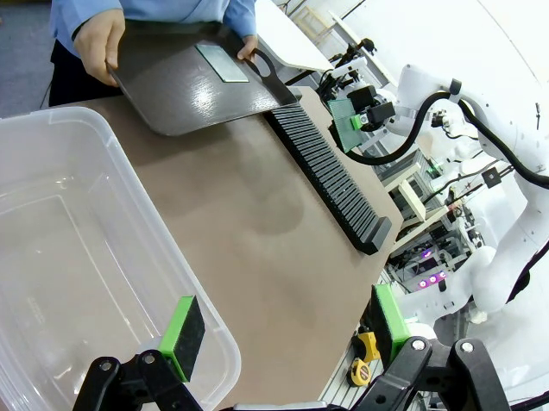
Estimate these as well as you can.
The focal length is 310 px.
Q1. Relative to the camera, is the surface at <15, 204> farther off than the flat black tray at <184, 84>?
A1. no

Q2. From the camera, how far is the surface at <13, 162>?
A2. Its depth is about 25.3cm.

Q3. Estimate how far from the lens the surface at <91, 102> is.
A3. The camera is 41.5cm from the surface at <91, 102>.

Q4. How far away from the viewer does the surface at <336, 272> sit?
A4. 63.2cm or so.

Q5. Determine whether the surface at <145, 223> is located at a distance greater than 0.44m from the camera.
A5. no

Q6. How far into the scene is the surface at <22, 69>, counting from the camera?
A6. It's about 118.7cm away.

